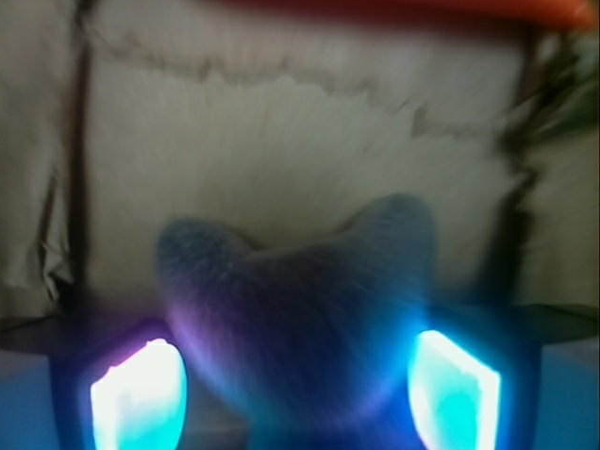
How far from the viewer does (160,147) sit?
64 millimetres

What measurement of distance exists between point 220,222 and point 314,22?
0.048 m

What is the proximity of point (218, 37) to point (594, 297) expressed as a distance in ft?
0.421

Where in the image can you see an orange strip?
(449, 4)

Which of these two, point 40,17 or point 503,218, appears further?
point 503,218

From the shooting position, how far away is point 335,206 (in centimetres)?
7.4

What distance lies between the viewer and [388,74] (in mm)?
70

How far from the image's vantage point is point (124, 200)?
6.5 cm

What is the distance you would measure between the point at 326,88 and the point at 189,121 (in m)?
0.031

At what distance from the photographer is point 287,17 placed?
0.064m

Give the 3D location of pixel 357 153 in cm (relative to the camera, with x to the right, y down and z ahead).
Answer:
(1.3, -1.7, 7.2)

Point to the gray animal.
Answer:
[296, 282]

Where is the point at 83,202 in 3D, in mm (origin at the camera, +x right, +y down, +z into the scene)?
(-47, -5, 63)

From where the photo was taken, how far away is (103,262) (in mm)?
67

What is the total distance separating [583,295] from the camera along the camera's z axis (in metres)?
0.089

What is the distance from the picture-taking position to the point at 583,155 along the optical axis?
0.079 meters

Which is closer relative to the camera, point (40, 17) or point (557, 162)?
point (40, 17)

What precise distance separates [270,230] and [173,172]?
0.99 inches
